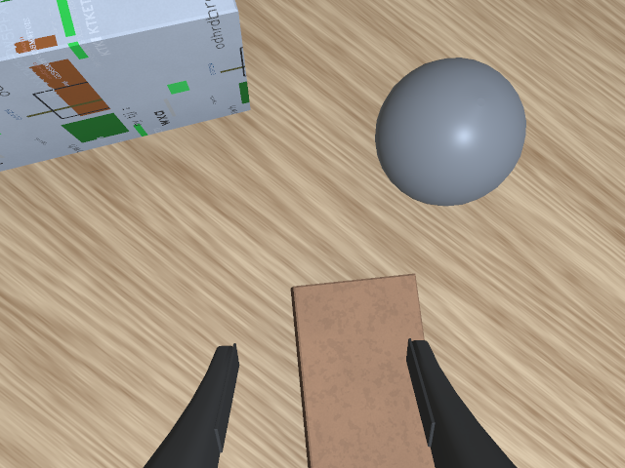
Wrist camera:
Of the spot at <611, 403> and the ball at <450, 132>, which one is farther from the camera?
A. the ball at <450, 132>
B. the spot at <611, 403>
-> B. the spot at <611, 403>
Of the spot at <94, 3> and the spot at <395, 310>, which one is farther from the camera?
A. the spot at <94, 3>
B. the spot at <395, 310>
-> B. the spot at <395, 310>
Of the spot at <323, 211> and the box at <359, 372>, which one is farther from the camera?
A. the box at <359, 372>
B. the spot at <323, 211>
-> B. the spot at <323, 211>
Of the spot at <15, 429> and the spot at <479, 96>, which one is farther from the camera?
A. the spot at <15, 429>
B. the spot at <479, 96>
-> A. the spot at <15, 429>
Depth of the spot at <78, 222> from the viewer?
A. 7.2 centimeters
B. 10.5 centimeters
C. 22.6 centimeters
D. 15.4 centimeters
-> C. 22.6 centimeters
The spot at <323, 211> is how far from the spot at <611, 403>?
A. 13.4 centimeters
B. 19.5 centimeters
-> B. 19.5 centimeters
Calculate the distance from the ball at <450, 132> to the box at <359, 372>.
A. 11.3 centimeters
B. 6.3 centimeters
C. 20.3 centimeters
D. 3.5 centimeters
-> A. 11.3 centimeters
